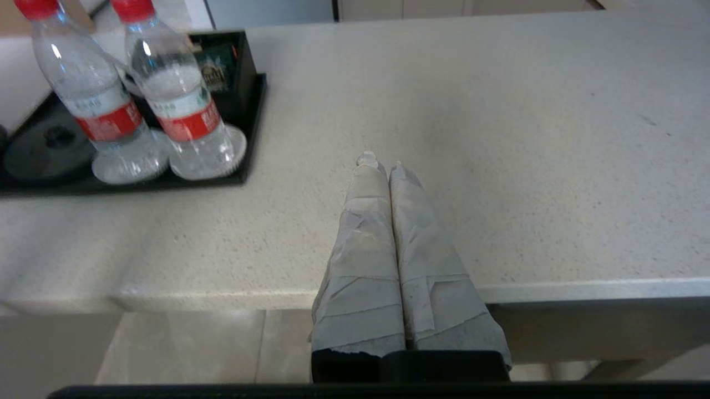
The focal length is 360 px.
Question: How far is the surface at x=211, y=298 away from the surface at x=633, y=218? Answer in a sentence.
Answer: The vector from the surface at x=211, y=298 to the surface at x=633, y=218 has a length of 46.1 centimetres.

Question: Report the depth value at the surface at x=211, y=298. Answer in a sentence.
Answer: The depth of the surface at x=211, y=298 is 35.2 centimetres.

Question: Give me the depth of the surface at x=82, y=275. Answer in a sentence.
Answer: The distance from the camera to the surface at x=82, y=275 is 35.7 centimetres.

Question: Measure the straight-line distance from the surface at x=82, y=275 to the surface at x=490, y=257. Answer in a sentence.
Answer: The distance from the surface at x=82, y=275 to the surface at x=490, y=257 is 41.6 centimetres.

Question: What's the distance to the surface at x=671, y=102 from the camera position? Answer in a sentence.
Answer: Relative to the camera, the surface at x=671, y=102 sits at a depth of 52.0 centimetres.

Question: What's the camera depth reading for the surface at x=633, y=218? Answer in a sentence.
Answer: Looking through the camera, the surface at x=633, y=218 is about 39.4 centimetres away.

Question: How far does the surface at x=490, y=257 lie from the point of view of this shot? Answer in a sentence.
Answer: The surface at x=490, y=257 sits 37.0 centimetres from the camera.

